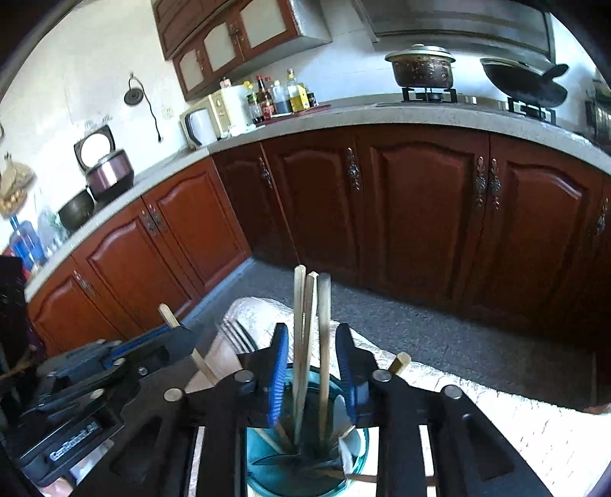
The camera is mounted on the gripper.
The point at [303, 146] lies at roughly 29 inches from the camera.
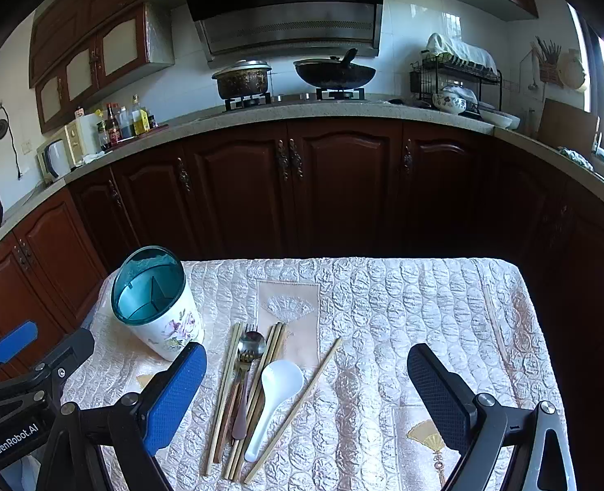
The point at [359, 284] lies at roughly 15 inches from the camera.
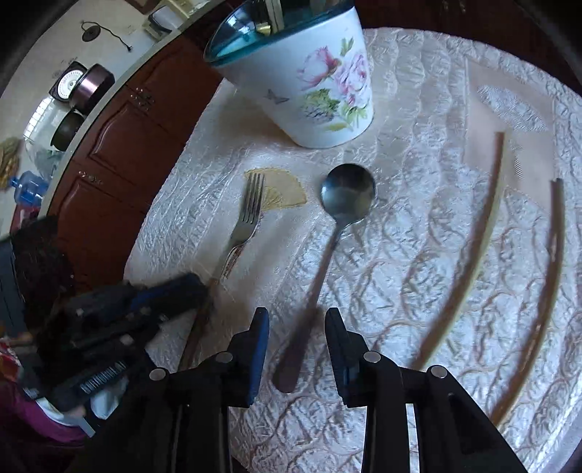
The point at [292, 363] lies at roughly 5 inches from the camera.
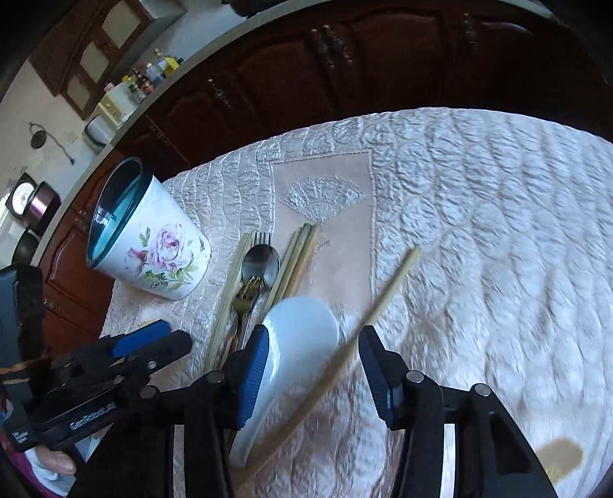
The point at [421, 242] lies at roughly 6 inches from the camera.
